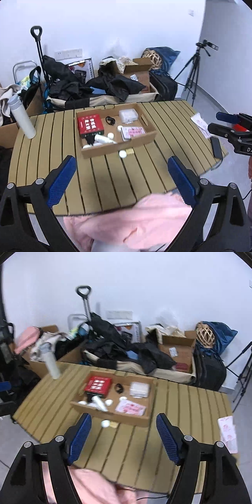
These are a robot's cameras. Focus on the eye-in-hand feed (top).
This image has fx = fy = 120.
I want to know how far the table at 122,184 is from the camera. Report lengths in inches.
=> 15.0 inches
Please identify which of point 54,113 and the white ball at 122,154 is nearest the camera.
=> the white ball at 122,154
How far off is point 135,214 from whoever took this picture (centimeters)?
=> 27.3 centimeters
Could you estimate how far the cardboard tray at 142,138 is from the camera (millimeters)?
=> 464 millimeters
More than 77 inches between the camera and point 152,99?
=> no
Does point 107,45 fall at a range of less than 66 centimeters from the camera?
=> no
